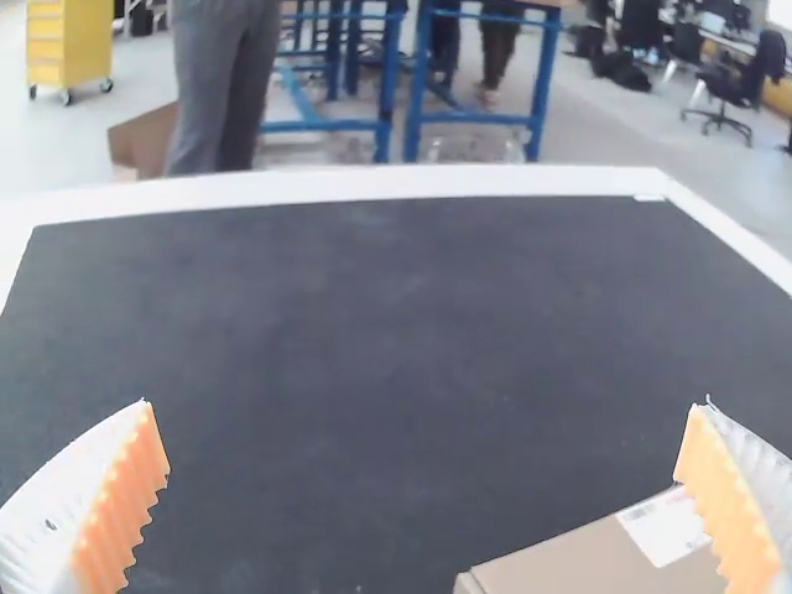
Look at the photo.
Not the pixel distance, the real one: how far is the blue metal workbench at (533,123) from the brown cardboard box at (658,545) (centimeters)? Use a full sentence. The actual distance between the blue metal workbench at (533,123) and the brown cardboard box at (658,545) is close to 310.2 centimeters.
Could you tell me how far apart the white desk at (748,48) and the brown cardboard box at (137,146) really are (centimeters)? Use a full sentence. The straight-line distance between the white desk at (748,48) and the brown cardboard box at (137,146) is 480.7 centimeters.
